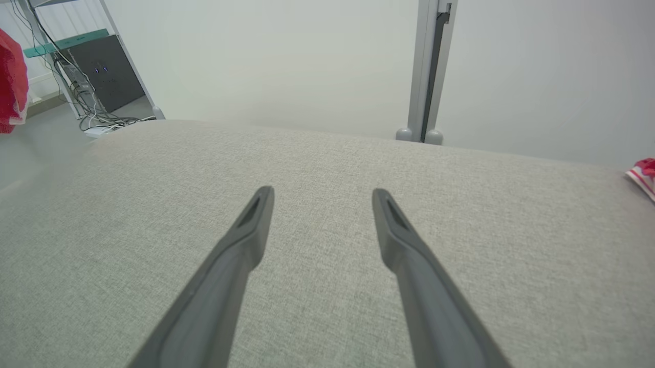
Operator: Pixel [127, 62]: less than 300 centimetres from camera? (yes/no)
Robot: yes
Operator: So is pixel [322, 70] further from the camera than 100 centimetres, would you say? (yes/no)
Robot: no
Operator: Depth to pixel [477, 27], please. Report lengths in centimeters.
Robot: 44.3 centimetres
